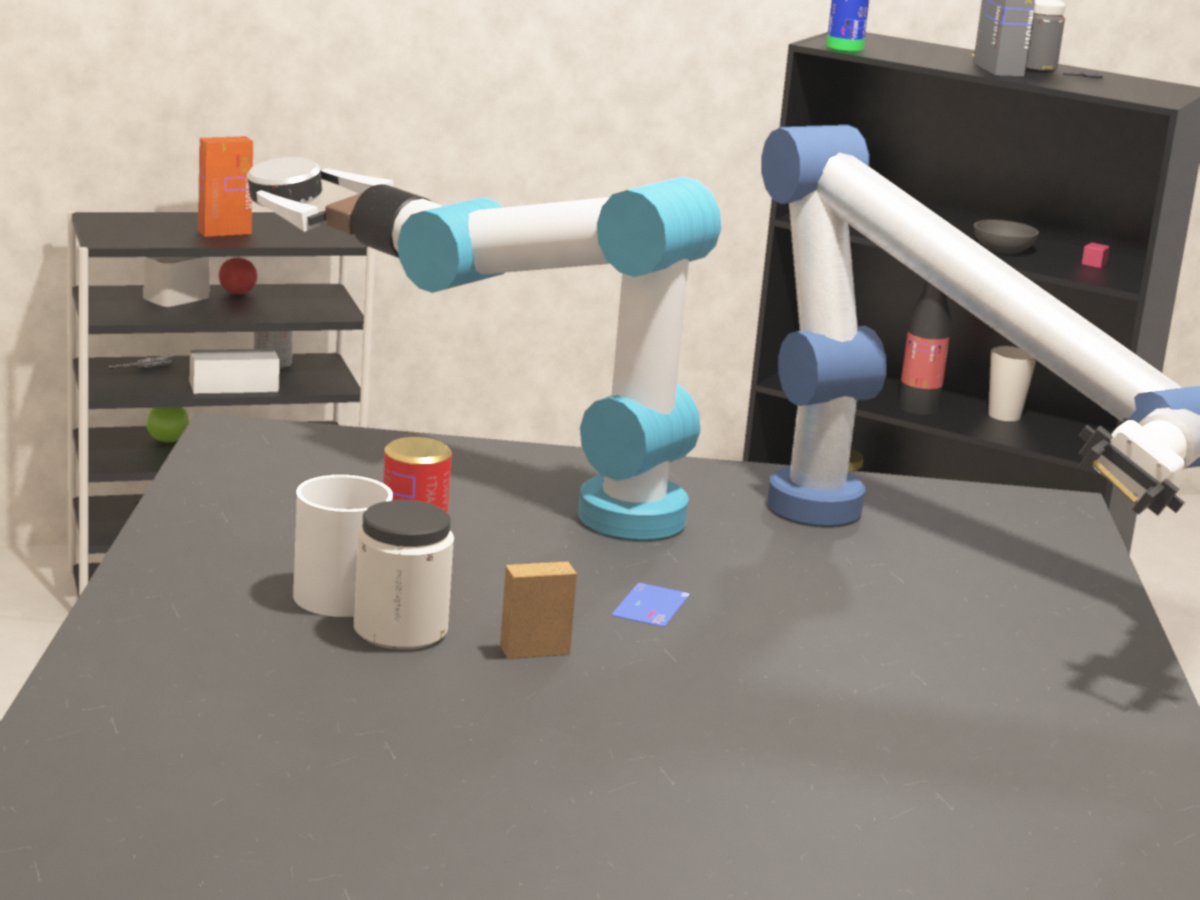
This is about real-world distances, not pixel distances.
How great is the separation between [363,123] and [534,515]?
6.915 ft

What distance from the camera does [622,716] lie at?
77.42 inches

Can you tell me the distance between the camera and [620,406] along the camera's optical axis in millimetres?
2304

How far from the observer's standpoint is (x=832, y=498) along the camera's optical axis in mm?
2411

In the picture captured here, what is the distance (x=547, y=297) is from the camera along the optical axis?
458.1 cm

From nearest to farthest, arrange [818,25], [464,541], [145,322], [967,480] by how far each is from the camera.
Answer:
[464,541] → [967,480] → [145,322] → [818,25]

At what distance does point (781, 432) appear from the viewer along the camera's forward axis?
11.356 ft

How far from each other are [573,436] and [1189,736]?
2.77 m

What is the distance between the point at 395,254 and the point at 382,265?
2026 millimetres

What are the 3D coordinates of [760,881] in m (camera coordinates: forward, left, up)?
(1.726, -0.124, -0.334)

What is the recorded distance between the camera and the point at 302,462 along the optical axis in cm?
247.6

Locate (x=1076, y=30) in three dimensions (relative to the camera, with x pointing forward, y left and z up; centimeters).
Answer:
(472.1, -101.0, 88.9)

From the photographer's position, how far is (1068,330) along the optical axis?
221.8cm

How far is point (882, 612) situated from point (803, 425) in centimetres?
27.6

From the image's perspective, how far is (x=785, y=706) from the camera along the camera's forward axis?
2.01 m

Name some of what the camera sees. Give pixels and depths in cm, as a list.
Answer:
- box [538, 609]: 204.6 cm
- jar [403, 574]: 202.2 cm

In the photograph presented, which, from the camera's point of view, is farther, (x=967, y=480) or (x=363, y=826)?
(x=967, y=480)

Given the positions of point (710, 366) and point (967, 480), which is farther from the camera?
point (710, 366)
